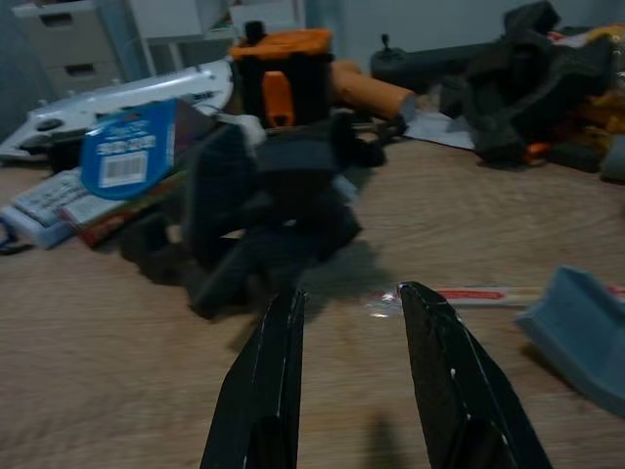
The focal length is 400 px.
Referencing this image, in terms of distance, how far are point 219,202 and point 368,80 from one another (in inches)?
10.29

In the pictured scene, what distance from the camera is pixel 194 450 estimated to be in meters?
0.16

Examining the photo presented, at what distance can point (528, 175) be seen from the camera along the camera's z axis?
28.1 centimetres

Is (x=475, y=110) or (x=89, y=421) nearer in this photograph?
(x=89, y=421)

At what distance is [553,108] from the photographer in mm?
269

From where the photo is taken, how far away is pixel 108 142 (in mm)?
283

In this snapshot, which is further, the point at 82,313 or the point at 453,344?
the point at 82,313

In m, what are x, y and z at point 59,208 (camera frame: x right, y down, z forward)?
(-0.179, -0.019, 0.280)

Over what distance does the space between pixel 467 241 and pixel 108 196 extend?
0.23 metres

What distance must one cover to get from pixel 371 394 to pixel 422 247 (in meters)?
0.10

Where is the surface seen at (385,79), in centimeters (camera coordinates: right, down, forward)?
(7.4, -15.6, 39.7)

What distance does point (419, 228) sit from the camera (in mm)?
249

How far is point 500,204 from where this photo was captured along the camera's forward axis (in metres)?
0.26

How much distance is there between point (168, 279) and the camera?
0.762 feet

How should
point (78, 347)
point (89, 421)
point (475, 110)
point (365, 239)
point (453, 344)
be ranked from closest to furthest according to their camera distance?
point (453, 344) → point (89, 421) → point (78, 347) → point (365, 239) → point (475, 110)

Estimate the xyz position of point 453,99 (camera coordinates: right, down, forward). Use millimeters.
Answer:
(114, -110, 319)

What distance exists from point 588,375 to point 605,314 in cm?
3.7

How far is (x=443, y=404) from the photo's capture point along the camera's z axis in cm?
7.4

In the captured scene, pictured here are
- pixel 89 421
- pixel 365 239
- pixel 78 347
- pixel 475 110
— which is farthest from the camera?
pixel 475 110

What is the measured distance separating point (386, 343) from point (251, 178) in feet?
0.33

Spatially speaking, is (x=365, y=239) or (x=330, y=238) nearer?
(x=330, y=238)

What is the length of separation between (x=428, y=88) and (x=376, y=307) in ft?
0.94

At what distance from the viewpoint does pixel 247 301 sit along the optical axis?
0.710 feet
